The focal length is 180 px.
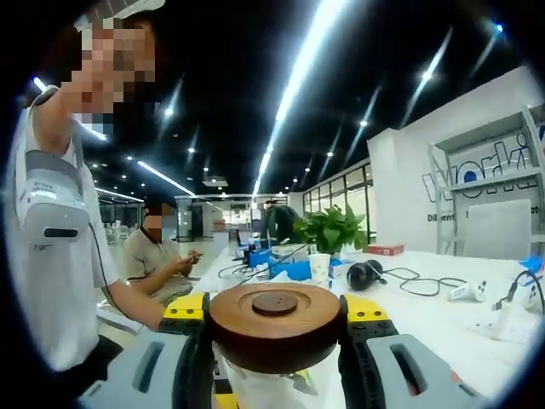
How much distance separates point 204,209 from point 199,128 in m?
2.790

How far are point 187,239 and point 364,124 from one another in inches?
207.40

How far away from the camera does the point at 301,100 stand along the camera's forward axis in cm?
233.9

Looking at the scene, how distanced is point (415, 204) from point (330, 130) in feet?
6.705

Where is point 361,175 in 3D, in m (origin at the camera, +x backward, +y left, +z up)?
(-4.289, -2.066, 0.880)

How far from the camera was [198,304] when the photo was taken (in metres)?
0.081

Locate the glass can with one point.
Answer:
(272, 388)

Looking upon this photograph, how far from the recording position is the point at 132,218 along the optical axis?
4.278 m

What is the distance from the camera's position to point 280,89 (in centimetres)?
211.1

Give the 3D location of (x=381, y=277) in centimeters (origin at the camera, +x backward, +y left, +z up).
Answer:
(-56.7, -37.5, -25.1)

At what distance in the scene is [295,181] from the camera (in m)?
5.434

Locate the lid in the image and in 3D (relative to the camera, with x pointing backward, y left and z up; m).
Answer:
(275, 322), at (-0.074, 0.003, -0.053)

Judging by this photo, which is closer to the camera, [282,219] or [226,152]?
[282,219]

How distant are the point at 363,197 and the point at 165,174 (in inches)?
208.44

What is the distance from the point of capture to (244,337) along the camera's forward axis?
6.3 cm

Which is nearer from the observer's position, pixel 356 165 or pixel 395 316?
pixel 395 316

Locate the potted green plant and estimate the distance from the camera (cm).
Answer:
(334,230), 73.2 cm

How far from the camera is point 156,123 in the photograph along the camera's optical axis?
242.9 cm

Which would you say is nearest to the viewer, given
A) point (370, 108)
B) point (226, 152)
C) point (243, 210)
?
point (370, 108)

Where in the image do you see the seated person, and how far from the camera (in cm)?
(157, 256), 82.0 cm

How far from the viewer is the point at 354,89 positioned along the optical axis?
200.7 centimetres
